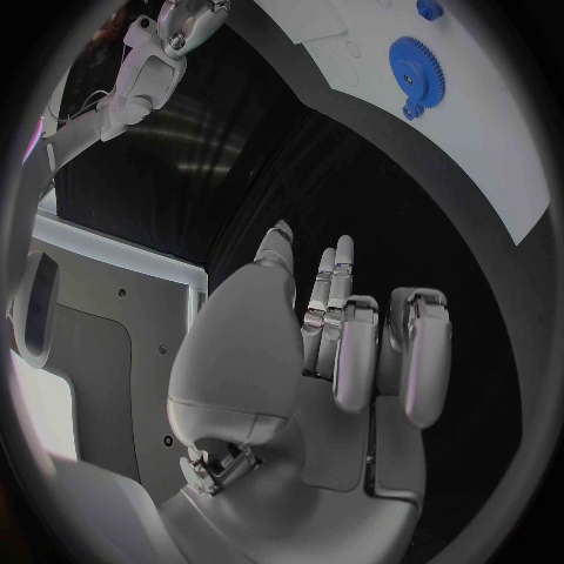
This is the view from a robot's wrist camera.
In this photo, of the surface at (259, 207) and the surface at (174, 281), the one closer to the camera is the surface at (259, 207).
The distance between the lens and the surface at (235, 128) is 30.6 inches.
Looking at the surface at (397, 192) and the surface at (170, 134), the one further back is the surface at (170, 134).
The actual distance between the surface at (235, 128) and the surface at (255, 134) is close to 5.1 inches.
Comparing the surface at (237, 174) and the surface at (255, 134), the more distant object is the surface at (237, 174).
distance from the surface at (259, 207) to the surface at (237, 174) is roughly 12.0 inches
